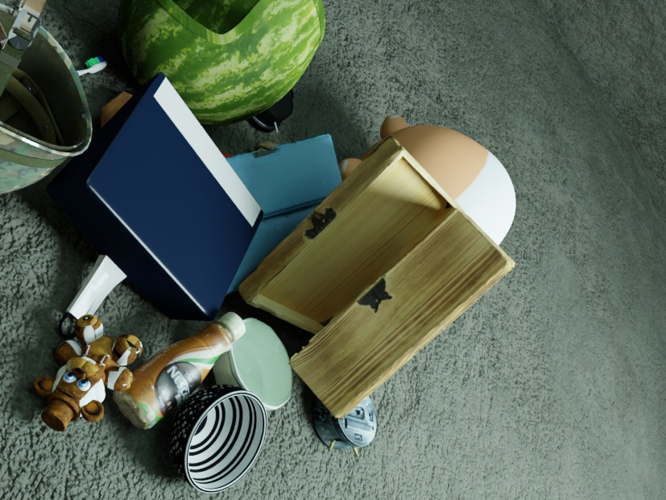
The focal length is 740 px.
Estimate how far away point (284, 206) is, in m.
0.968
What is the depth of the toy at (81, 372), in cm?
75.3
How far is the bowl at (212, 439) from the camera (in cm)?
83.8
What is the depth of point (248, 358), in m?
0.889
